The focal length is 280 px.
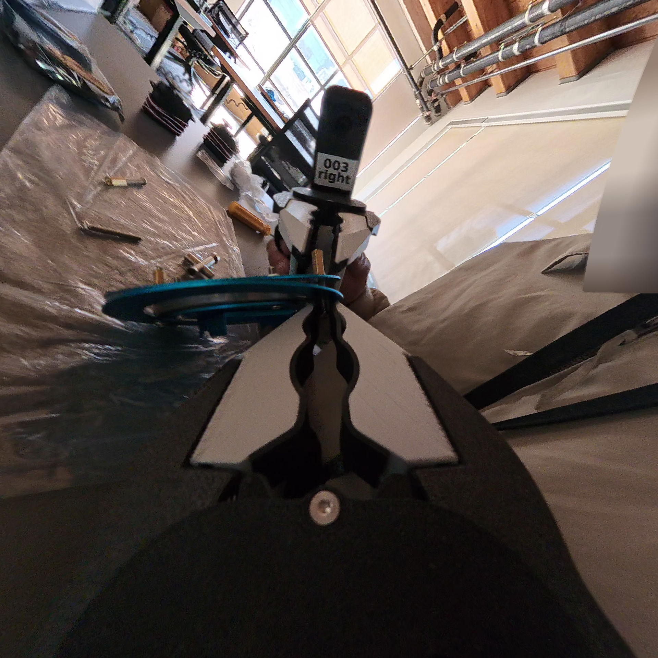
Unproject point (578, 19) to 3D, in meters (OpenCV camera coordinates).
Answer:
(1.906, -2.364, 2.110)

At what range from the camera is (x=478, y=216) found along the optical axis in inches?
106.63

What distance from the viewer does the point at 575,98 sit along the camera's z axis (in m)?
2.551

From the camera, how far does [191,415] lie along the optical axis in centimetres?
7.4

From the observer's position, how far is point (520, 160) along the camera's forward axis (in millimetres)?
2762

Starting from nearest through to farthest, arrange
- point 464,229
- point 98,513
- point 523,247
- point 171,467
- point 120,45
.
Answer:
point 171,467 → point 98,513 → point 523,247 → point 120,45 → point 464,229

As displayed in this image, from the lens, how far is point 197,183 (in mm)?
340

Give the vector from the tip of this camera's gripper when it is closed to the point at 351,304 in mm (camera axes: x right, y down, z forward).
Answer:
(28, -17, 198)

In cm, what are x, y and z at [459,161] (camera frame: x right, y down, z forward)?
(172.2, -220.6, 364.5)

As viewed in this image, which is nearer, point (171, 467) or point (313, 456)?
point (171, 467)

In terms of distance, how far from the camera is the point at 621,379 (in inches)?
7.19

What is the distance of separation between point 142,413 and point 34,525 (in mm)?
52

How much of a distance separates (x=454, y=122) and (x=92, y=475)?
5.914m

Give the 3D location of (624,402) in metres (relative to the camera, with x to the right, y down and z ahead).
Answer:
(0.184, 0.046, 0.172)

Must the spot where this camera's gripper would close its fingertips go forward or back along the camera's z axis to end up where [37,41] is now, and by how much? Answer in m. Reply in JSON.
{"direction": "forward", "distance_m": 0.058}

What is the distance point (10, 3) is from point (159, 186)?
14.9 centimetres

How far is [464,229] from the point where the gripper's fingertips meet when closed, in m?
3.076

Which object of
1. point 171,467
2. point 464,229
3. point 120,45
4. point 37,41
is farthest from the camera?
point 464,229

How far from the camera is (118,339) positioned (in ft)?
0.490

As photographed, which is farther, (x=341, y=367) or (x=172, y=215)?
(x=172, y=215)

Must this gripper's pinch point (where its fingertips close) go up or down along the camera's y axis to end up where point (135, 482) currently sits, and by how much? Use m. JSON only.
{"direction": "down", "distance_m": 0.047}

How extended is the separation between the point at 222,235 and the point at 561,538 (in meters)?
0.339

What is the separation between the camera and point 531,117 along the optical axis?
2939 mm

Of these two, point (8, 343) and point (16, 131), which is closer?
point (8, 343)

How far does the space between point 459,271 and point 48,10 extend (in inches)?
21.46

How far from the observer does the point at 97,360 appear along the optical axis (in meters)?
0.136

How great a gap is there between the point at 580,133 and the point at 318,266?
3.561 m
